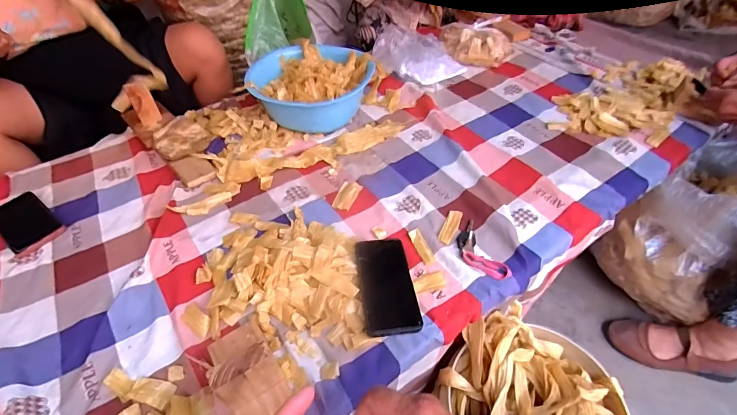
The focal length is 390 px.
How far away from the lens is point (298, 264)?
23.02 inches

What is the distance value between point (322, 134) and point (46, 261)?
1.762 feet

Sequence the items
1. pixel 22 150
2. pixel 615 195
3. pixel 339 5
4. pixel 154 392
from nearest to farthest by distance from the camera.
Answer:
pixel 154 392 < pixel 615 195 < pixel 22 150 < pixel 339 5

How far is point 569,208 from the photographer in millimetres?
648

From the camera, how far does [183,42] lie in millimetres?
1020

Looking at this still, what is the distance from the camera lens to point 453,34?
3.330 ft

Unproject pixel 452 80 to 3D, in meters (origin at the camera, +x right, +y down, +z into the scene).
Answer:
(0.207, -0.315, 0.954)

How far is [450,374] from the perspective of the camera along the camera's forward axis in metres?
0.58

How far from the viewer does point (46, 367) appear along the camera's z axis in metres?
0.51

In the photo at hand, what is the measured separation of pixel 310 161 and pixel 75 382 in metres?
0.50

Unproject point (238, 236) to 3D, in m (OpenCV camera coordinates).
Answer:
(-0.218, 0.048, 0.645)

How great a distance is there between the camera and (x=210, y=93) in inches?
43.51

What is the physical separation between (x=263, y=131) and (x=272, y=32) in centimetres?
40.1

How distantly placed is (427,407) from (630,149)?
694mm

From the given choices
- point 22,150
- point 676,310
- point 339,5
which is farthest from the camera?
point 339,5

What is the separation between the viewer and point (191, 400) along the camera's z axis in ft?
1.54

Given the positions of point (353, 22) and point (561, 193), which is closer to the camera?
point (561, 193)

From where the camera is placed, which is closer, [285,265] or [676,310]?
[285,265]

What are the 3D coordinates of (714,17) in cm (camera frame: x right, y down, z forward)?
(151.2, -83.1, 168.3)

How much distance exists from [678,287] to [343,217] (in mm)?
655

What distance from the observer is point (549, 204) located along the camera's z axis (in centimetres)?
66.3

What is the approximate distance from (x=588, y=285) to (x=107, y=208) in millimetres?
1055
